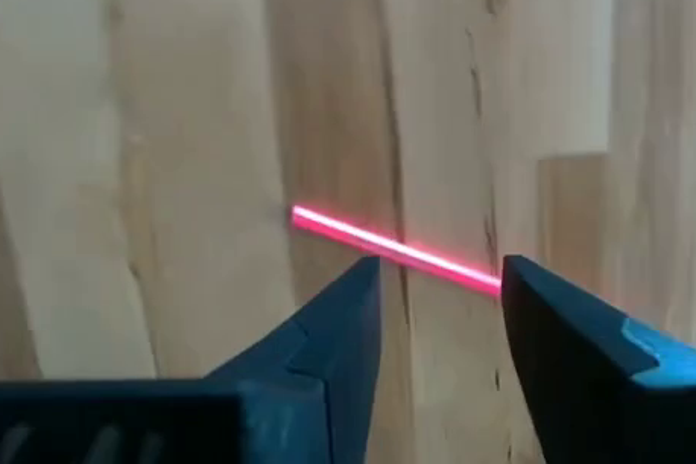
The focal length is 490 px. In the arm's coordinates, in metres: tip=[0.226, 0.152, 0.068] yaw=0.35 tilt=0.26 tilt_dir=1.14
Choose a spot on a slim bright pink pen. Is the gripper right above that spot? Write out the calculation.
Slim bright pink pen: at (394, 247)
Going straight down, the gripper lands at: (389, 201)
Offset right in the image ≈ 0.002 m
Offset up in the image ≈ -0.019 m
Image right, in the arm's axes = (cos(yaw), sin(yaw)) = (cos(0.35), sin(0.35)) = (0.939, 0.343)
Image up, in the arm's axes = (-sin(yaw), cos(yaw)) = (-0.343, 0.939)
Move = offset right × image right + offset up × image up = 0.002 × (0.939, 0.343) + (-0.019) × (-0.343, 0.939) = (0.008, -0.017) m
Goal = tip + move = (0.226, 0.152) + (0.008, -0.017) = (0.234, 0.135) m
Length of the move = √(0.008² + (-0.017)²) = 0.019 m
Lined up (within 0.02 m)? 0.019 < 0.02, so yes
